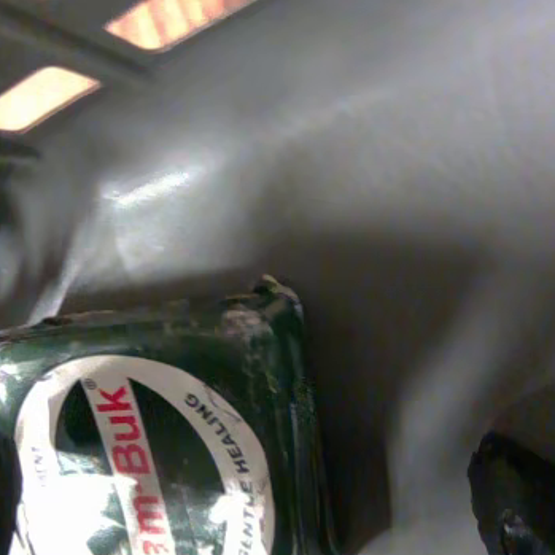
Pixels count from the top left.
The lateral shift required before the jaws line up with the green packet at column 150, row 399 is 0.016 m to the left.
